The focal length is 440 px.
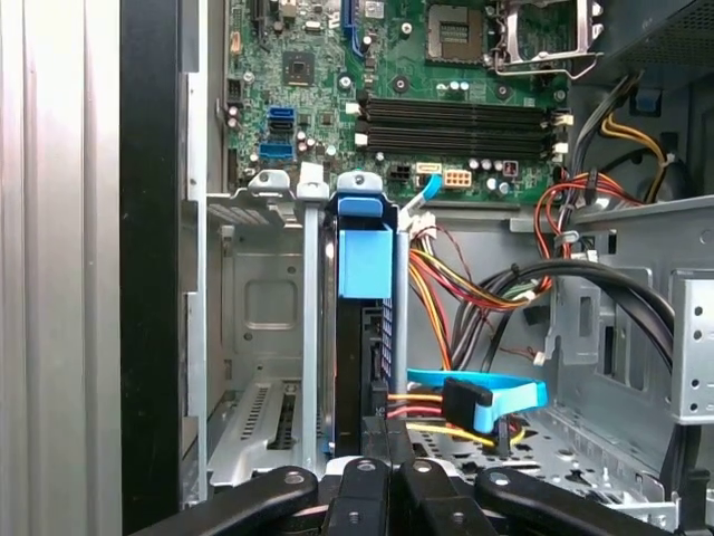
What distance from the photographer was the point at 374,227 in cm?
17.5

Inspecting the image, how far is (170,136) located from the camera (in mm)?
148

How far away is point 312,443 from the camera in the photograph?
0.18 metres

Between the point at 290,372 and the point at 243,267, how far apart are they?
85 millimetres

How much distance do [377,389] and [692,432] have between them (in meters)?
0.15

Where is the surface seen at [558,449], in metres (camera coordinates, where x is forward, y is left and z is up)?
(0.256, -0.118, -0.103)

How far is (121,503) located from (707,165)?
0.43 meters

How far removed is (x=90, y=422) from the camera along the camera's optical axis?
31.9 cm

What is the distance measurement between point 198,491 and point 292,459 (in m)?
0.05

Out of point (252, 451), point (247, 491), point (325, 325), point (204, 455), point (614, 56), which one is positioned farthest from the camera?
point (614, 56)

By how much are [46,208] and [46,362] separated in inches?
4.35

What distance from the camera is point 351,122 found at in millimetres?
314

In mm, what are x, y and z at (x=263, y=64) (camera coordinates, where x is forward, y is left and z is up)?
(308, 65, 147)

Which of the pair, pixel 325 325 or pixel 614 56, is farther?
pixel 614 56

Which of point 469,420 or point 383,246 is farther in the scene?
point 383,246

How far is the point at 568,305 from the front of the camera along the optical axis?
0.951ft

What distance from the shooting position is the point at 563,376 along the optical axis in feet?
1.09

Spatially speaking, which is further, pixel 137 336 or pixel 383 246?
pixel 383 246

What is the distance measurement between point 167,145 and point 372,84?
20.5 centimetres

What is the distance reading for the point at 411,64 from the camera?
1.045ft

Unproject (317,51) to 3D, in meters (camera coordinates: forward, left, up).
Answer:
(0.312, 0.028, 0.158)

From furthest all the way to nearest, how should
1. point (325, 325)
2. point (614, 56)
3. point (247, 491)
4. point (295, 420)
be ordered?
1. point (614, 56)
2. point (295, 420)
3. point (325, 325)
4. point (247, 491)

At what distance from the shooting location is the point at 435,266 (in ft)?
0.87
